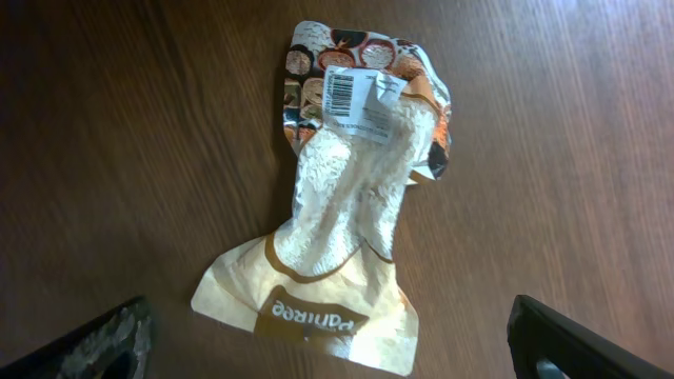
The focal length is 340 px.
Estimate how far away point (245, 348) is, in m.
0.272
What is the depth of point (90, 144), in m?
0.246
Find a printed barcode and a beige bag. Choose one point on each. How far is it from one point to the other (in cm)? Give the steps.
Printed barcode: at (340, 83), depth ≈ 19.9 cm
Beige bag: at (300, 287), depth ≈ 20.6 cm
Difference in the image plane ≈ 12.3 cm
Depth difference = 20.6 − 19.9 = 0.7 cm
Total distance = √(difference in the image plane² + depth difference²) = √(12.3² + 0.7²) = 12.3 cm
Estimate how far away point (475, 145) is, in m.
0.226
